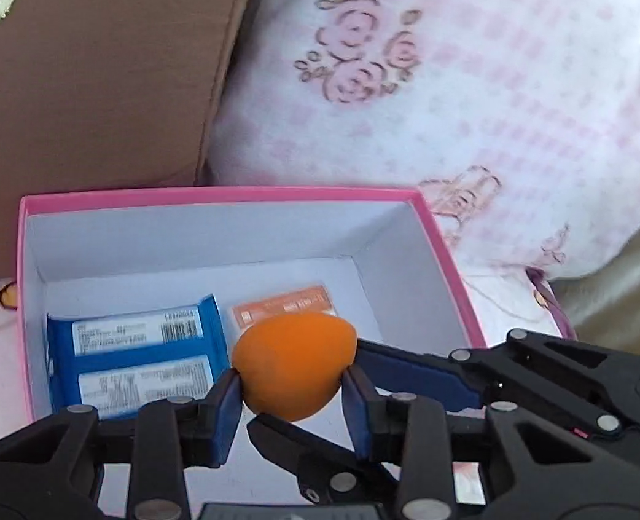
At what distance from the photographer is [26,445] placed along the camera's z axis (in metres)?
0.071

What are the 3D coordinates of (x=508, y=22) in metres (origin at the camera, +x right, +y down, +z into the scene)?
(0.124, -0.154, 0.251)

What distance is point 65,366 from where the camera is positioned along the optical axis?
260mm

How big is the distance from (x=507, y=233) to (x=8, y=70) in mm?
449

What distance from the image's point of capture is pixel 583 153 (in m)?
0.389

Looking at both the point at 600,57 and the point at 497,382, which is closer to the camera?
the point at 497,382

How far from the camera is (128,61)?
196mm

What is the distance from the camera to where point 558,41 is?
275 mm

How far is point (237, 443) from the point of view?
0.305m

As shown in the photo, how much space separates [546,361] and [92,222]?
0.247 meters

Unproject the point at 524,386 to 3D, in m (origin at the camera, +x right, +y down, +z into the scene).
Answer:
(0.068, 0.041, 0.137)

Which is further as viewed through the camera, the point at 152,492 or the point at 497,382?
the point at 497,382

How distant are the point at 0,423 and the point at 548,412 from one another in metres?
0.307

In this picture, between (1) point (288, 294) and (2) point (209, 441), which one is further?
(1) point (288, 294)

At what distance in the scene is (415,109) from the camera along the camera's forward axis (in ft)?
0.961

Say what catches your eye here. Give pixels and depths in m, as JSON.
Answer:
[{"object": "pink box", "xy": [451, 274], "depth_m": 0.332}]

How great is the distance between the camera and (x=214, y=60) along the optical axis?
0.229 meters

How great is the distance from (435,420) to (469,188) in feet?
1.050
